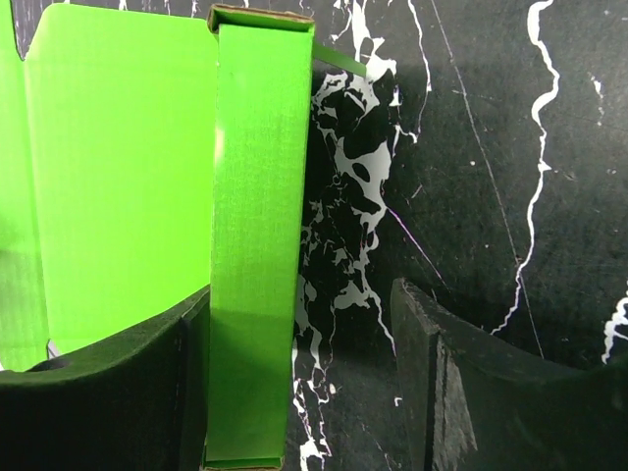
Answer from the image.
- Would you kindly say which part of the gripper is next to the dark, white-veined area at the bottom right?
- A black gripper finger is next to the dark, white-veined area there.
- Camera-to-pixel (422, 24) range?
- 5.3 inches
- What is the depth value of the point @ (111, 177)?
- 6.2 inches
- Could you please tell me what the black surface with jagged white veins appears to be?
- It appears to be a marble or marble-patterned surface.
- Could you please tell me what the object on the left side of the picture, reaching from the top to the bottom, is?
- A green cardboard box
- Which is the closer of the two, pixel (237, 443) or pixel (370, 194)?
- pixel (237, 443)
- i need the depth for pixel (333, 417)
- 7.3 inches
